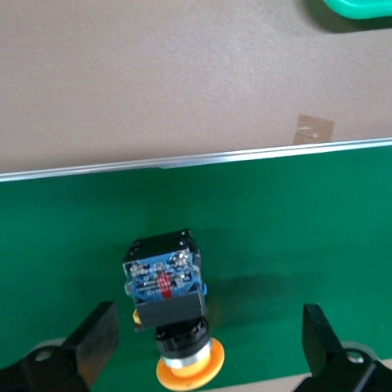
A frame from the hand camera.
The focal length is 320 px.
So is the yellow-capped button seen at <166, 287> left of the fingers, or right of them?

Left.

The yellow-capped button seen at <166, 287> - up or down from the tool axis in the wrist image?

Up.

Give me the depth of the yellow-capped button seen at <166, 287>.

149mm.

